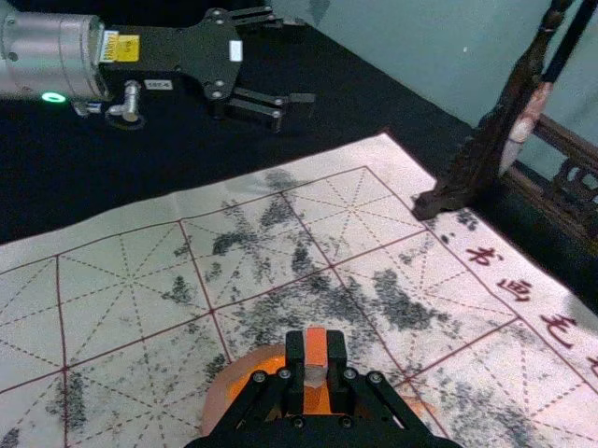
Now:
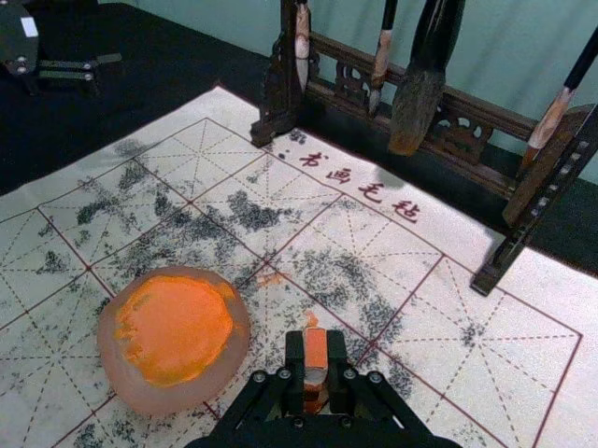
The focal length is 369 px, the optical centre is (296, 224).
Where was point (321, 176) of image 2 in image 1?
[491, 282]
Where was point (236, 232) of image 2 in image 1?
[378, 324]
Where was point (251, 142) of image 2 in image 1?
[412, 211]
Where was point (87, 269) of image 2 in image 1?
[210, 311]
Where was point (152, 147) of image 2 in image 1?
[303, 186]
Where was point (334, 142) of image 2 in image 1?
[513, 240]
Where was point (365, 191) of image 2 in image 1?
[550, 324]
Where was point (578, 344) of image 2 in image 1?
out of view
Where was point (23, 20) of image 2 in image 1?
[232, 42]
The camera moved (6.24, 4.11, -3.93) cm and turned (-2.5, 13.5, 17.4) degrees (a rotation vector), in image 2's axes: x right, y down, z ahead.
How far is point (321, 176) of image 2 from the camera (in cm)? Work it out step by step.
Same point in image 1: (491, 282)
Lens distortion: small
Corrected for the turn = (491, 282) rotated by (2.5, -13.5, -17.4) degrees = (396, 218)
Parallax in x = 396 - 321 = 75 px
Pixels from centre = 396 - 296 = 100 px
Depth = (focal length * move right - pixels from centre * move ahead) / parallax = (369 * 6.24 - 100 * (-3.93)) / 75 = (2302.56 - (-393)) / 75 = 2695.56 / 75 = 35.9 cm
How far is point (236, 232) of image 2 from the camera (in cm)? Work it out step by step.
Same point in image 1: (378, 324)
Lens distortion: small
Corrected for the turn = (378, 324) rotated by (2.5, -13.5, -17.4) degrees = (313, 289)
Parallax in x = 313 - 236 = 77 px
Pixels from centre = 313 - 296 = 17 px
Depth = (focal length * move right - pixels from centre * move ahead) / parallax = (369 * 6.24 - 17 * (-3.93)) / 77 = (2302.56 - (-66.81)) / 77 = 2369.37 / 77 = 30.8 cm
